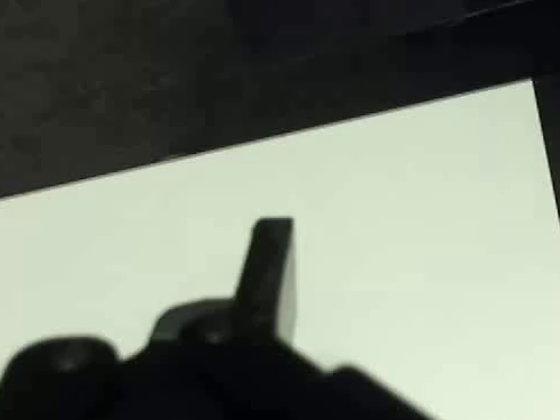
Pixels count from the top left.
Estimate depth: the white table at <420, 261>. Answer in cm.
49.1 centimeters
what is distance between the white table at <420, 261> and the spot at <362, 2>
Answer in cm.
15.5 centimeters
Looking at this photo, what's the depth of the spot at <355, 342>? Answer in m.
0.509 meters
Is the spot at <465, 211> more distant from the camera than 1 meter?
no
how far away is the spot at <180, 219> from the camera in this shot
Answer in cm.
52.9 centimeters
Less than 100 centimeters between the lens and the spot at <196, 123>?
no
